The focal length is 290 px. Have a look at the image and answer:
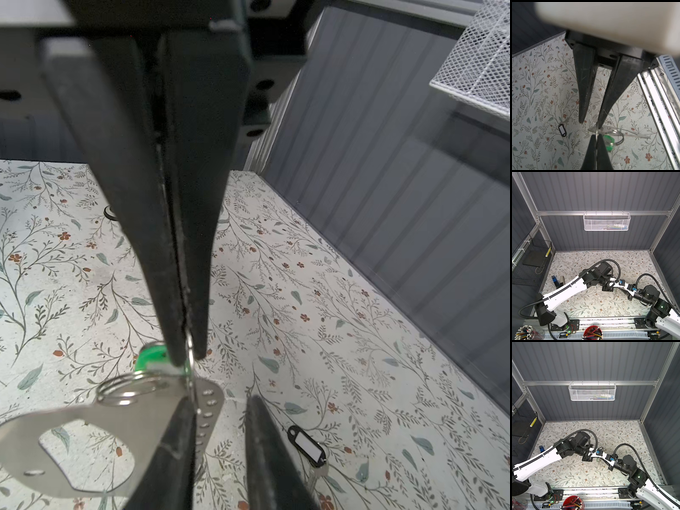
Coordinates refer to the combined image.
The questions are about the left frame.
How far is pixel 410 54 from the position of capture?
0.61m

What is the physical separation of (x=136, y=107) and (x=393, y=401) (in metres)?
0.52

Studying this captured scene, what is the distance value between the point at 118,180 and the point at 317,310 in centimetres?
51.3

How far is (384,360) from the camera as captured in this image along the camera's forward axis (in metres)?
0.51

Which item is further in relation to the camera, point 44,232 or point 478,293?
point 478,293

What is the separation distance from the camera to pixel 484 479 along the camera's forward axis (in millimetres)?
420

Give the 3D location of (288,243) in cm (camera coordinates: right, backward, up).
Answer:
(7.3, -68.1, 2.7)

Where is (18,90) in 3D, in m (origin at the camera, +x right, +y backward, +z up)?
(-0.060, -0.065, 0.039)

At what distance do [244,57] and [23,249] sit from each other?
0.47m

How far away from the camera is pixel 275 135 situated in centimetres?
91.4

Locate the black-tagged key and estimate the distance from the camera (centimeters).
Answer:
[307,445], 35.1 centimeters

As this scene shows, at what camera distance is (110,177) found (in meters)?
0.06

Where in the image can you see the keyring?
[51, 424]

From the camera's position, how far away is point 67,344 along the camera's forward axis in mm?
323

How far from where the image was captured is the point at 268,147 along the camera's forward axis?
934 millimetres

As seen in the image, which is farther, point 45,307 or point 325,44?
point 325,44

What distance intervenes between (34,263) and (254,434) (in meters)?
0.44

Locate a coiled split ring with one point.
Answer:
(129,388)

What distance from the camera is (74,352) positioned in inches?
12.60

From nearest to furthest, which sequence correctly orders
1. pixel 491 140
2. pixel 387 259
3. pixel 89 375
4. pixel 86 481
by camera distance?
1. pixel 86 481
2. pixel 89 375
3. pixel 491 140
4. pixel 387 259
